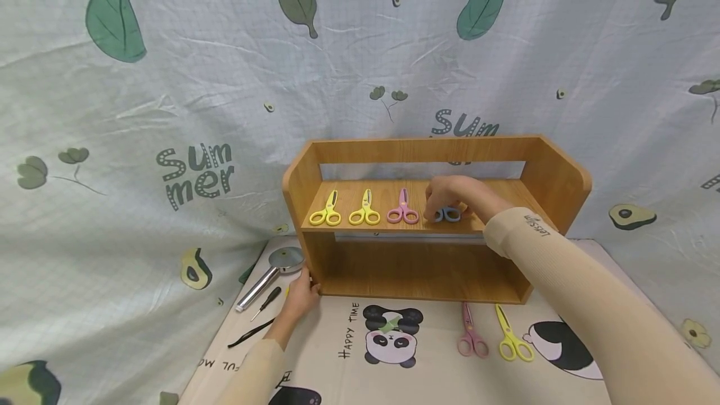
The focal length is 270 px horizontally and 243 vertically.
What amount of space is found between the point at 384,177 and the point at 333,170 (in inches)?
5.32

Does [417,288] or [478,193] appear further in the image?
[417,288]

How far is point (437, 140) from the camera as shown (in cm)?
57.7

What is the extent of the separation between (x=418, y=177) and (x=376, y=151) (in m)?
0.148

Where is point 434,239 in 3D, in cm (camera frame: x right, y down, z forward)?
(21.1, 11.9, 79.3)

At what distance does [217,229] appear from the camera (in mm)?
592

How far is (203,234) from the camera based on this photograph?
1.756ft

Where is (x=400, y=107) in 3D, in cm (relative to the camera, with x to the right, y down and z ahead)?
(7.6, -21.5, 54.9)

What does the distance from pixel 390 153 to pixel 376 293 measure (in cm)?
37.8

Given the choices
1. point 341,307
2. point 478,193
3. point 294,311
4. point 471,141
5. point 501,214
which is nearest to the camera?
point 501,214

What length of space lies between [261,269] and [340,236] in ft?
0.817

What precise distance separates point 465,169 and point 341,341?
1.725 ft

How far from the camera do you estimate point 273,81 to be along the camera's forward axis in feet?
1.735

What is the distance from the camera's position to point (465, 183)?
39.1cm

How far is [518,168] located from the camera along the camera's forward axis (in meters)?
0.651

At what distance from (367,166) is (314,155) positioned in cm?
12.8

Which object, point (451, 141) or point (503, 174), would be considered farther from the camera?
point (503, 174)

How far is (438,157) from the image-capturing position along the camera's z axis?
0.601 m

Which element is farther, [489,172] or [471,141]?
[489,172]

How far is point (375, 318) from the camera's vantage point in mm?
624

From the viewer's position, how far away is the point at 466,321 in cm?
60.0

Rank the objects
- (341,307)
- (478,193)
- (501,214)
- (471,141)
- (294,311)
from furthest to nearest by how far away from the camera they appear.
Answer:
1. (341,307)
2. (471,141)
3. (294,311)
4. (478,193)
5. (501,214)

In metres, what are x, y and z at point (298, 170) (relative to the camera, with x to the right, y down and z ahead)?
(-0.124, -0.068, 0.515)
